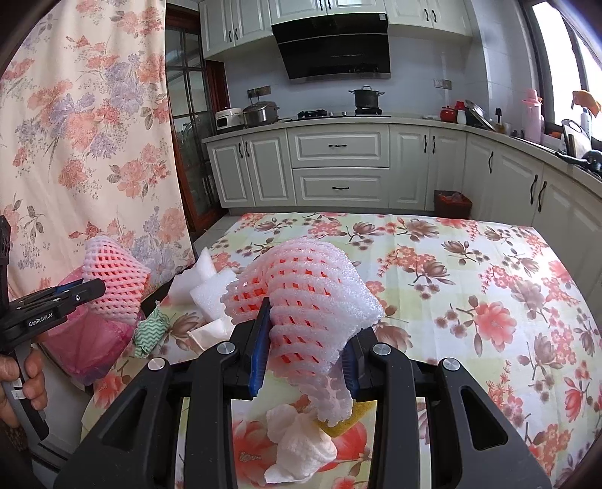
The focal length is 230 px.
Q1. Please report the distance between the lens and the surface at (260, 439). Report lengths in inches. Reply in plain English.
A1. The surface at (260, 439) lies at roughly 6.6 inches from the camera.

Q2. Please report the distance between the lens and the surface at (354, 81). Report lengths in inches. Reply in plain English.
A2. The surface at (354, 81) lies at roughly 63.8 inches from the camera.

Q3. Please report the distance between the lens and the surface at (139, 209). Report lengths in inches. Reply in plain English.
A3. The surface at (139, 209) lies at roughly 22.0 inches from the camera.

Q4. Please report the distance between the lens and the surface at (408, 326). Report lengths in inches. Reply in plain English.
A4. The surface at (408, 326) lies at roughly 10.1 inches from the camera.

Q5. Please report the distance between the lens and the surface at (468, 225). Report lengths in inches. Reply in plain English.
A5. The surface at (468, 225) lies at roughly 16.9 inches from the camera.

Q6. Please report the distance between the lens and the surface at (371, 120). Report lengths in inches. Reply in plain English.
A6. The surface at (371, 120) lies at roughly 53.2 inches from the camera.

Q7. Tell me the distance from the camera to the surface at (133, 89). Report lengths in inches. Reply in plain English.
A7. The surface at (133, 89) lies at roughly 16.8 inches from the camera.

